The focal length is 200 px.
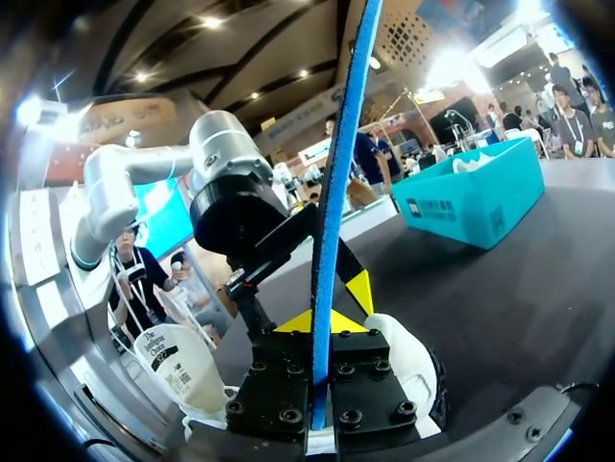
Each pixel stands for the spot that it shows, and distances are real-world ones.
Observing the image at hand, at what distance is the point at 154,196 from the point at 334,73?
6955 millimetres

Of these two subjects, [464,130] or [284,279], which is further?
[464,130]

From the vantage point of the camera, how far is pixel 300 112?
578.3 centimetres

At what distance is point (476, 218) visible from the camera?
0.895 ft

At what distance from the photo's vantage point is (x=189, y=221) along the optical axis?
47.43 inches

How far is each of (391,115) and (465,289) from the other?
6.871 meters

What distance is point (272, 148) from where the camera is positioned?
6305 mm

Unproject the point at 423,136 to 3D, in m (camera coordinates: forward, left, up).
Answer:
(5.211, -3.194, 3.155)

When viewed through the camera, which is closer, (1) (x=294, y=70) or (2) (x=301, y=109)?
(1) (x=294, y=70)

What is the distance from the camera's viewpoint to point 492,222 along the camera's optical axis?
25.1 cm

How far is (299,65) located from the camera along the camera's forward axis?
14.900ft

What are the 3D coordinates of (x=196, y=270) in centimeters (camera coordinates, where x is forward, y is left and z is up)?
(130.4, 94.3, -25.7)

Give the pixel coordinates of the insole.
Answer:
(338, 184)

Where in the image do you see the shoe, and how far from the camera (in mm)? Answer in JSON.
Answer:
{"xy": [408, 361], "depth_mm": 95}

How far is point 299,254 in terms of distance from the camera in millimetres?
1306

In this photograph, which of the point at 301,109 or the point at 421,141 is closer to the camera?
the point at 421,141

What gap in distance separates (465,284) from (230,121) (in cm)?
42.4

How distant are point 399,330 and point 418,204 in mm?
431

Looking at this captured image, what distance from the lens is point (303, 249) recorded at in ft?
4.279
